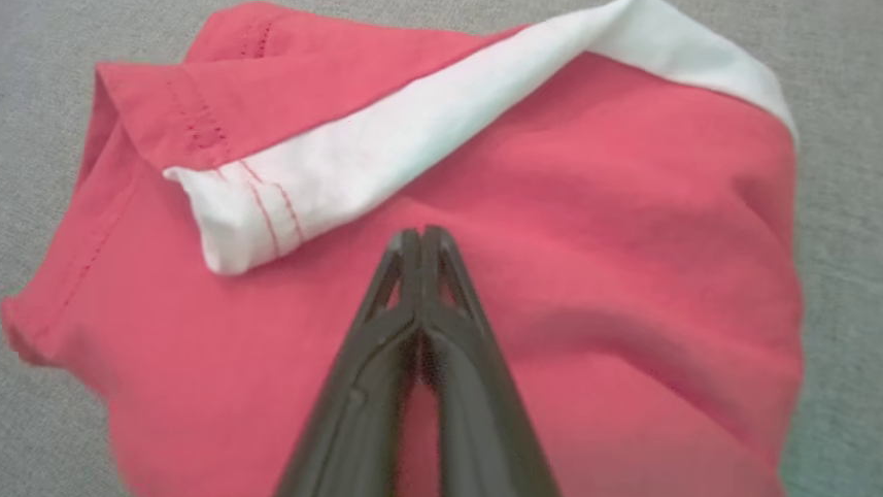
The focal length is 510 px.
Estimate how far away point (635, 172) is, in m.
0.11
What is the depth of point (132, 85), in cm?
11.8
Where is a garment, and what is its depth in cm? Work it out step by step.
Position in the image: (576, 137)
Edges: (41, 269), (791, 260)
Span in the image = √((791 − 41)² + (269 − 260)²) = 750 px
Physical span ≈ 16.7 cm
Depth = focal length × physical span ÷ span in the image = 510 × 16.7 ÷ 750 = 11.4 cm
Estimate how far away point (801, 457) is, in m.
0.12
